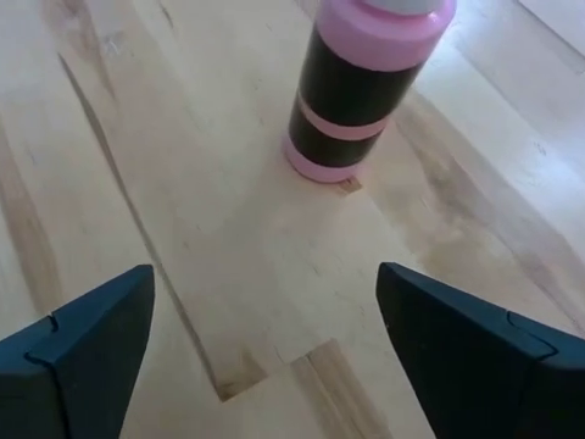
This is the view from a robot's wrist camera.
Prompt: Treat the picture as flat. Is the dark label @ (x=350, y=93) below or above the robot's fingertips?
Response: above

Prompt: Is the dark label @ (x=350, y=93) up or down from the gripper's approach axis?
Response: up

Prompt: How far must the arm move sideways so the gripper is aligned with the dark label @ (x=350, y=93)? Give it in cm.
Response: 2.2 cm to the right

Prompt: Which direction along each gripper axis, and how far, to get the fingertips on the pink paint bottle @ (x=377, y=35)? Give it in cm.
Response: 2.3 cm to the right / 6.3 cm up / 0.9 cm forward

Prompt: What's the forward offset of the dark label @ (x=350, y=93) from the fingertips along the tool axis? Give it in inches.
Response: approximately 0.9 in

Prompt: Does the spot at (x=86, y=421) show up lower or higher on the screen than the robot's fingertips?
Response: lower

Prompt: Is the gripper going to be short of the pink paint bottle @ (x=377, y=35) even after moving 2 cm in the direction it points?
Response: no

